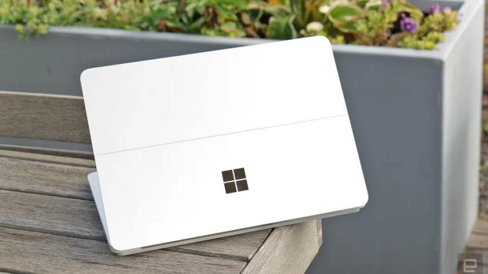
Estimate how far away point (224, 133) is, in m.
1.51
